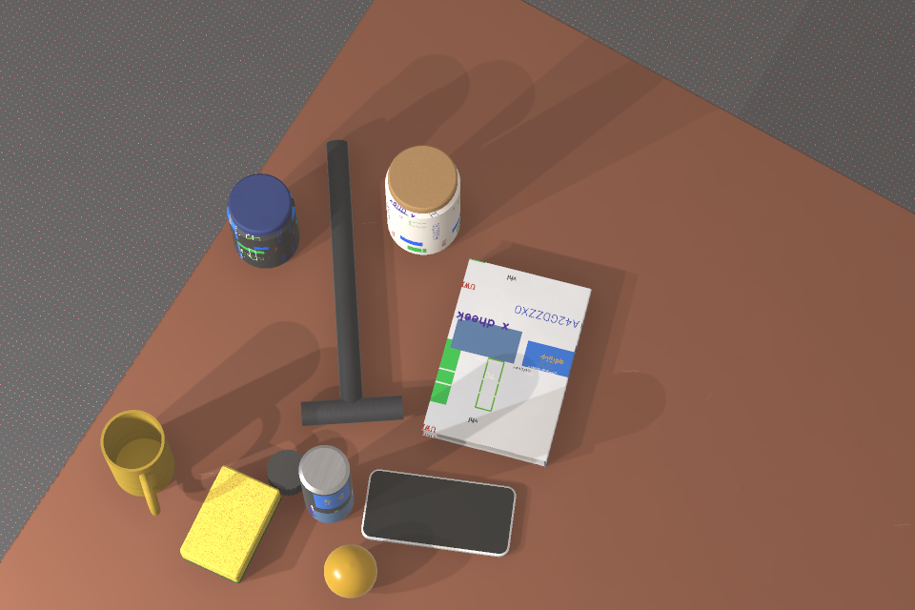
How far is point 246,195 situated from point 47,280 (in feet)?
3.52

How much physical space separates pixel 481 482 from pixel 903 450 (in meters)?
0.46

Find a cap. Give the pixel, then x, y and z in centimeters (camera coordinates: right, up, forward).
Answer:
(285,472), at (-18.5, -17.9, 275.6)

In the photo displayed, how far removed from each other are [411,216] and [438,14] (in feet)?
1.04

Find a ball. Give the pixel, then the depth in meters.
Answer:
(350,571), 2.693 meters

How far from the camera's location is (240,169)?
12.522 ft

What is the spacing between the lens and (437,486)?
2.77 meters

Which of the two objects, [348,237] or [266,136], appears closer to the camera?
[348,237]

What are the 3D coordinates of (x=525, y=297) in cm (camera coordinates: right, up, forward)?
(7.5, 0.8, 282.5)

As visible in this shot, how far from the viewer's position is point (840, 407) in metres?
2.81

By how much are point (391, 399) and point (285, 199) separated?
0.804ft

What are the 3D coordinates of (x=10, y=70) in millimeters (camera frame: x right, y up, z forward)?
(-673, 354, 3865)

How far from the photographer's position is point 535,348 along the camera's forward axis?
2806 millimetres

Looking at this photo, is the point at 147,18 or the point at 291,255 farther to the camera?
the point at 147,18

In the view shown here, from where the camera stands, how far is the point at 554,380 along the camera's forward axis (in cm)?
279.5

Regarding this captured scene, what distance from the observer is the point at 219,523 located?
8.965 ft

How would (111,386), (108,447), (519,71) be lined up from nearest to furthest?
1. (108,447)
2. (519,71)
3. (111,386)

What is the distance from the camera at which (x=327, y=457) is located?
104.38 inches

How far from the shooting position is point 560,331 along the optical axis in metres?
2.81
